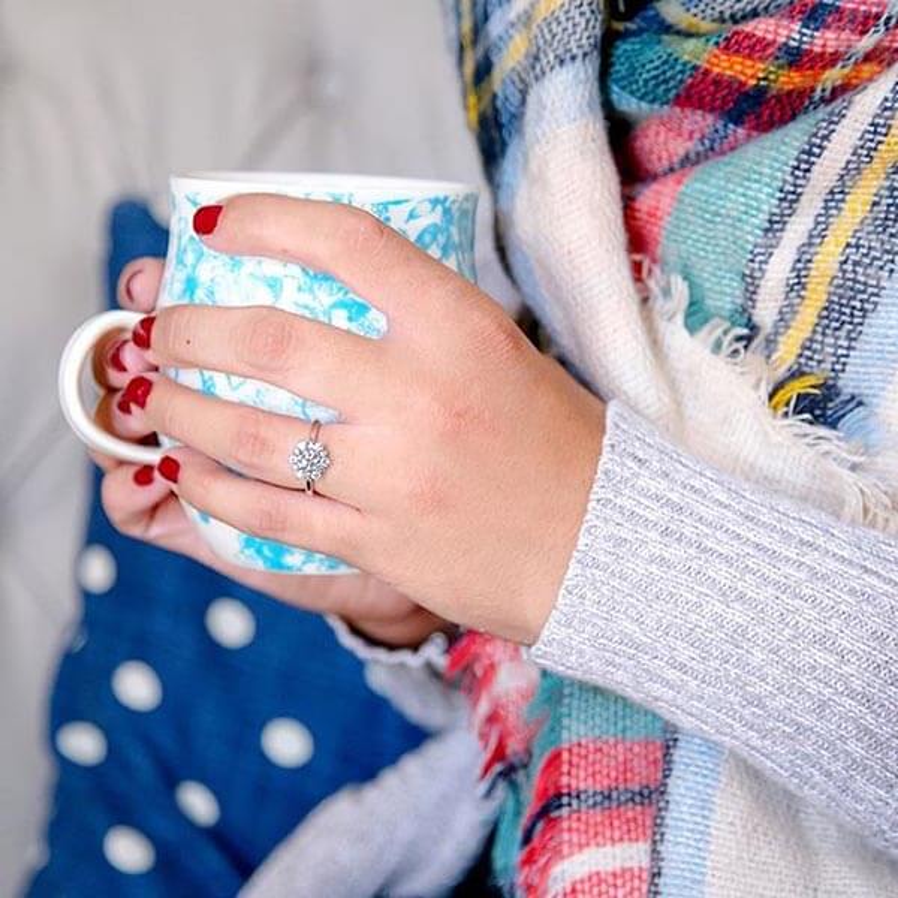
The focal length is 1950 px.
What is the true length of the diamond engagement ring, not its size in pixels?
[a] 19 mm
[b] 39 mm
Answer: a
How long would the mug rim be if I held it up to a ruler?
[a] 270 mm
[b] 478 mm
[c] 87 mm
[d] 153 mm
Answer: c
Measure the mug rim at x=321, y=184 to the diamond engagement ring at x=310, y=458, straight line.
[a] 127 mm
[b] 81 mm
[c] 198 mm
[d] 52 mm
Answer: b
